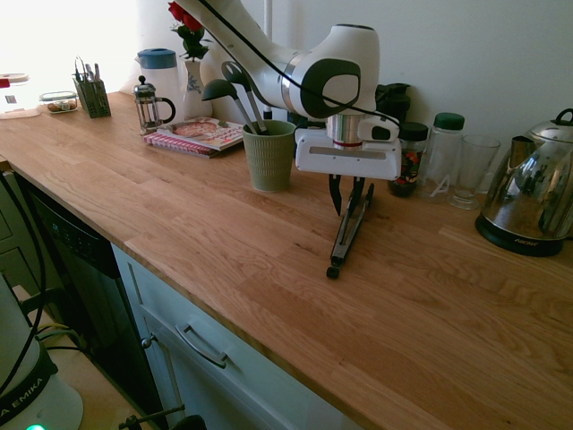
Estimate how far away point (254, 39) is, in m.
0.541
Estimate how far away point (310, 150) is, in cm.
66.9
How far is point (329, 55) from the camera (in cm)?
51.0
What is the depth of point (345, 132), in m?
0.599
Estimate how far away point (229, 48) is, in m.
0.528
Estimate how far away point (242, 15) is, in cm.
50.8
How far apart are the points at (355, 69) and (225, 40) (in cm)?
19.6
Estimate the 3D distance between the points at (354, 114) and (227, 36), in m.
0.228
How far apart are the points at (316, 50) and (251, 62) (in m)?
0.107
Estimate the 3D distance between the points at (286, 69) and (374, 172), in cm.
24.4
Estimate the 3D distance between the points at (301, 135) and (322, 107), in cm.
15.0
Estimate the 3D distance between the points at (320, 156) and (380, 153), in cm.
11.0
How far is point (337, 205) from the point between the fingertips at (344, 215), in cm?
3.2
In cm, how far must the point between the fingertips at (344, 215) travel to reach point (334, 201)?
4.3
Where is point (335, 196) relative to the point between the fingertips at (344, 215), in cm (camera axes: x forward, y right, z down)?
-2.7, -2.2, -3.8
